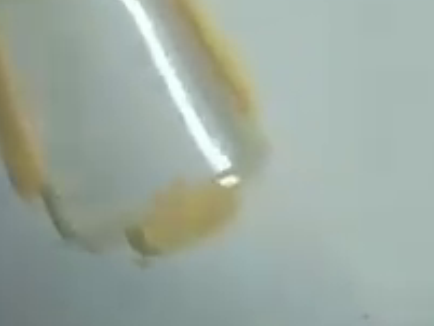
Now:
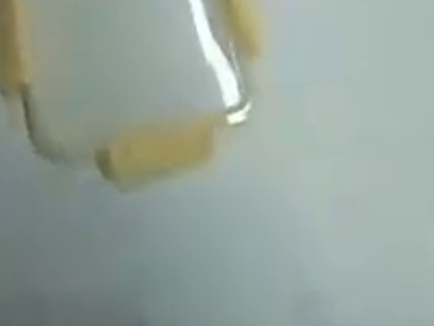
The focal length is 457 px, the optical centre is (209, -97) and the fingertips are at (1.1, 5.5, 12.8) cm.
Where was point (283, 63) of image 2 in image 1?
[280, 115]
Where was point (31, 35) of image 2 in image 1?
[34, 131]
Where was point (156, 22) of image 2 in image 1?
[151, 100]
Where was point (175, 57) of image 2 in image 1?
[176, 129]
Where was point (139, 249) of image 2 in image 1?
[187, 312]
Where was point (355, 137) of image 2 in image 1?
[361, 167]
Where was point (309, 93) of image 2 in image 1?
[309, 137]
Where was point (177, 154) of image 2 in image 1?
[201, 218]
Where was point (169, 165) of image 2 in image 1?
[196, 229]
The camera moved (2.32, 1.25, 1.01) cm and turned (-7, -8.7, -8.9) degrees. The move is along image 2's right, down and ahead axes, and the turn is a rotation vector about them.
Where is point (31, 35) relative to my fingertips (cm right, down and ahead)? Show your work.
Match in image 1: (34, 131)
Lens distortion: too large to triangulate
Depth by eye ≈ 25.9 cm
Right of the camera ≈ -11.1 cm
Down from the camera ≈ 8.2 cm
Offset = (right, down, depth) - fingertips = (-11.1, 8.2, 25.9) - (1.1, 5.5, 12.8) = (-12.2, 2.7, 13.1) cm
Between the fingers? no
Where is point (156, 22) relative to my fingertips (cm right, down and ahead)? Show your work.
Match in image 1: (151, 100)
Lens distortion: too large to triangulate
Depth by eye ≈ 28.6 cm
Right of the camera ≈ -3.4 cm
Down from the camera ≈ 7.7 cm
Offset = (right, down, depth) - fingertips = (-3.4, 7.7, 28.6) - (1.1, 5.5, 12.8) = (-4.5, 2.2, 15.8) cm
Between the fingers? no
